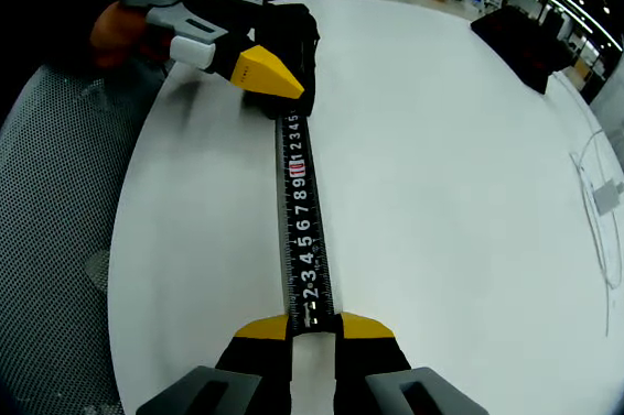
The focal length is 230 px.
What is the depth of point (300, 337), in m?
0.120
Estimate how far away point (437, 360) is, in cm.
11.0
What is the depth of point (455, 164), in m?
0.170
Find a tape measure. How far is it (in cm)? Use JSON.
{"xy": [310, 304], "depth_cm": 10.8}
